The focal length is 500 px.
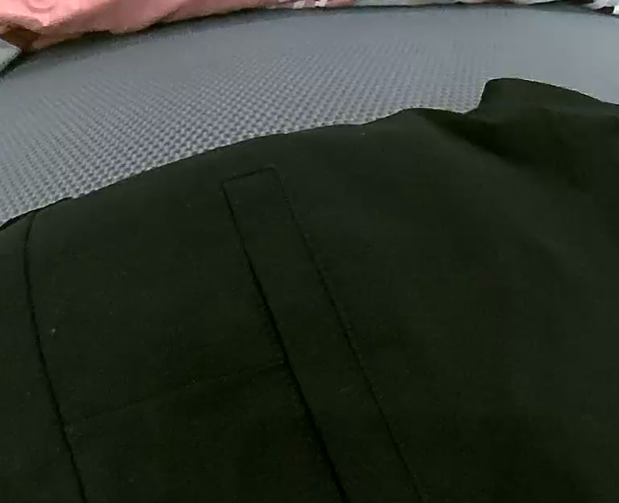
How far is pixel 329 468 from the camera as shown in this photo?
0.108 meters

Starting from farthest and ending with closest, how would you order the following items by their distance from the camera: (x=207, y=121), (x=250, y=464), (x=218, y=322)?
(x=207, y=121)
(x=218, y=322)
(x=250, y=464)

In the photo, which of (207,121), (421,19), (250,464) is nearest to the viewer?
(250,464)

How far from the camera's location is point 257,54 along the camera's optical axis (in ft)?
1.126

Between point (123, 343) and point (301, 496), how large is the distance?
0.062m

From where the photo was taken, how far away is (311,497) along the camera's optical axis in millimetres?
104

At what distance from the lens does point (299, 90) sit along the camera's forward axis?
0.962 ft

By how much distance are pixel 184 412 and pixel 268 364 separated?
2.5 centimetres

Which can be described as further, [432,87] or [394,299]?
[432,87]

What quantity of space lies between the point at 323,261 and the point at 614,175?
138 millimetres

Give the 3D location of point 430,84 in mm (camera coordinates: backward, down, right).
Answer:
(-302, -111, 75)

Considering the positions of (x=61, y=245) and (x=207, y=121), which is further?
(x=207, y=121)

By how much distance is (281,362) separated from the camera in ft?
0.409

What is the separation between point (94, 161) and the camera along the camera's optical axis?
0.813ft

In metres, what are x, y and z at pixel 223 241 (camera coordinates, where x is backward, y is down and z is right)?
(-0.146, -0.003, -0.025)

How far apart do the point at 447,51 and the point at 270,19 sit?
153 mm

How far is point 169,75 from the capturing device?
32.5 cm

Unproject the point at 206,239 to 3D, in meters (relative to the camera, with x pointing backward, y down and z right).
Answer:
(-0.146, -0.004, -0.030)

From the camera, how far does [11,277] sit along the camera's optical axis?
13.9cm

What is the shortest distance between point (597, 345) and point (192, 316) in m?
0.120

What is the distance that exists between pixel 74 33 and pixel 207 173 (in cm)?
37.0

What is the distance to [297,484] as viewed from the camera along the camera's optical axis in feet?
0.347

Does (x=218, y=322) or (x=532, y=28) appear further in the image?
(x=532, y=28)
